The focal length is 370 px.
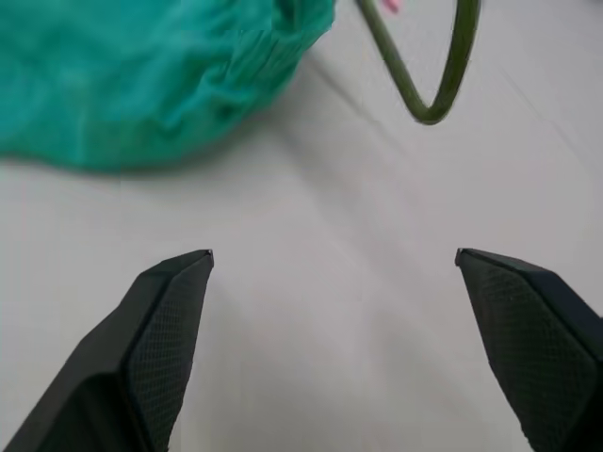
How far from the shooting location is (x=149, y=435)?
0.205ft

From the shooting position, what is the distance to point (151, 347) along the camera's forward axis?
0.212 feet

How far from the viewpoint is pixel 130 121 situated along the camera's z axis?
0.443ft

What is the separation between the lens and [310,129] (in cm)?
19.7

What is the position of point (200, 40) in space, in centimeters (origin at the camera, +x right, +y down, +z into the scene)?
(-3.7, -7.0, 13.8)

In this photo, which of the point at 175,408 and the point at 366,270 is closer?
the point at 175,408

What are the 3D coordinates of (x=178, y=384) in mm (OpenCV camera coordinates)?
(-25, 33, 76)

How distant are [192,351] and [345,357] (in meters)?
0.068

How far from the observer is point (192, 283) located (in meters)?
0.086

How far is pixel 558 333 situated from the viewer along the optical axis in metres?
0.064

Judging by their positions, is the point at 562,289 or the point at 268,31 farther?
the point at 268,31

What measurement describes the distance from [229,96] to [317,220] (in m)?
0.066

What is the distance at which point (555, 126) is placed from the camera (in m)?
0.287

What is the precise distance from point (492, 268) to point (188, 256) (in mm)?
73

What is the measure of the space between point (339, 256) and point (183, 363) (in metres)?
0.098

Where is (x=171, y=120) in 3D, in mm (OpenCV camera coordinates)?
(-48, -40, 139)

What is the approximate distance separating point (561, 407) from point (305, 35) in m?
0.145

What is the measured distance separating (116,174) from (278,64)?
0.078 m

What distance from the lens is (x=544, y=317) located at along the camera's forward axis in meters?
0.067

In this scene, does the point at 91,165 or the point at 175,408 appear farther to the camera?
the point at 91,165

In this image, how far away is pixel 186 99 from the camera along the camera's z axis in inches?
5.53
